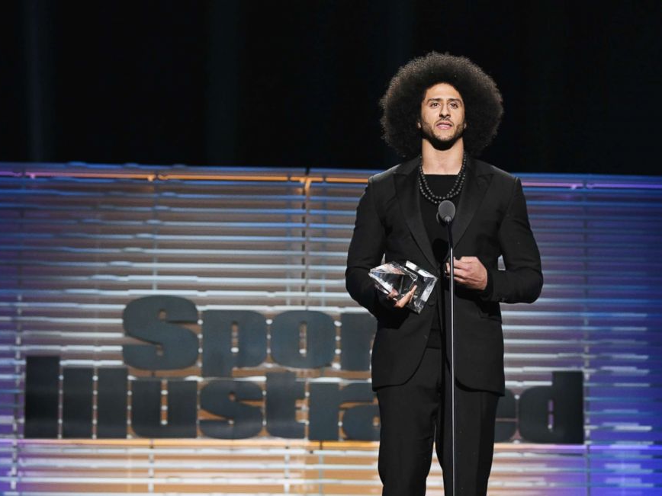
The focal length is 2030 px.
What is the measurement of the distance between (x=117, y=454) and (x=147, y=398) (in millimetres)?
321

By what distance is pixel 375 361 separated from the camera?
223 inches

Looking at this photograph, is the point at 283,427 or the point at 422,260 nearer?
the point at 422,260

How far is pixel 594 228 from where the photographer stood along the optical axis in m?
10.7

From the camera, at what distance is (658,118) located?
10.4 meters

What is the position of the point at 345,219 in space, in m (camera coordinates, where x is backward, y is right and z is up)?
(-10.56, 0.07, 0.15)

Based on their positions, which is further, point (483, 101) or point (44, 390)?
point (44, 390)

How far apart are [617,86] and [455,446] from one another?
520cm

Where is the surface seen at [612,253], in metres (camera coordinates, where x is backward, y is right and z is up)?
(-10.69, 1.48, -0.03)

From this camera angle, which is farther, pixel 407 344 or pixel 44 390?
pixel 44 390

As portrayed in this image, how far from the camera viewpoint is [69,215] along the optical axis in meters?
10.4

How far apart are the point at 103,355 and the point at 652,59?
3.18 meters

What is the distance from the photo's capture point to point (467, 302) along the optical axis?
219 inches

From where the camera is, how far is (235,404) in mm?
10115

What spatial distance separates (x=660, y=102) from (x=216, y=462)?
291 centimetres

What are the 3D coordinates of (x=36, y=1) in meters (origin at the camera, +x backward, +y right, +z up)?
(-9.95, -1.45, 1.21)

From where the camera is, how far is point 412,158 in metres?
6.41

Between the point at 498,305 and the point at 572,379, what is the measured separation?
15.6 ft

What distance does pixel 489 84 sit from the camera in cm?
644

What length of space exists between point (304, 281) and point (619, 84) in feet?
6.22

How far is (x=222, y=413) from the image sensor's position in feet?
33.1
